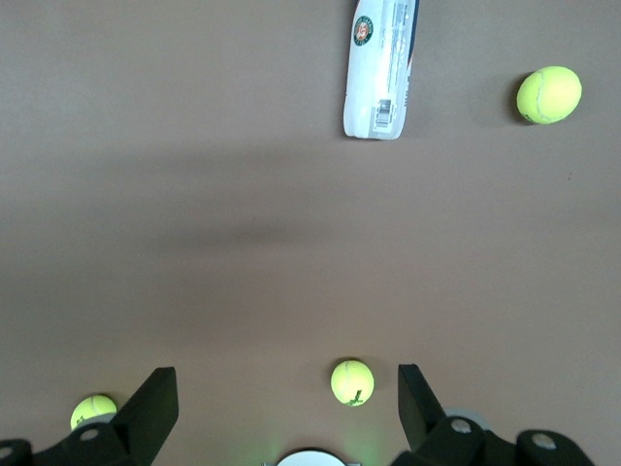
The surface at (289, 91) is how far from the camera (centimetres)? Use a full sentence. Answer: The distance between the lens and the surface at (289, 91) is 49.1 centimeters.
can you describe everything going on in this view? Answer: three yellow-green tennis balls are spread out on a plain grayish-brown surface, and a white package with a round logo and a barcode pokes in from the top edge. two black gripper fingers reach in from the bottom corners, with one of the balls partly hidden behind the left one. there's also a white rounded thing peeking in at the bottom edge between the fingers.
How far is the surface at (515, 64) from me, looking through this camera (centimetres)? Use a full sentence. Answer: From the look of it, the surface at (515, 64) is 47.2 centimeters from the camera.
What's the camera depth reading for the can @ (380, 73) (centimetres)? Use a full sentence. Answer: The range from the camera to the can @ (380, 73) is 41.6 centimeters.
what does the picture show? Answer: it's a view past a robot's black gripper fingers of some tennis balls and a white package on a plain grayish-brown surface.
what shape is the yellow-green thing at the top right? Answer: it's round, like a sphere.
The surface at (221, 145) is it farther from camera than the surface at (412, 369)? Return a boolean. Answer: True
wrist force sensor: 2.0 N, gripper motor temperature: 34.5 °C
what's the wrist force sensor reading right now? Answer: 2.0 N
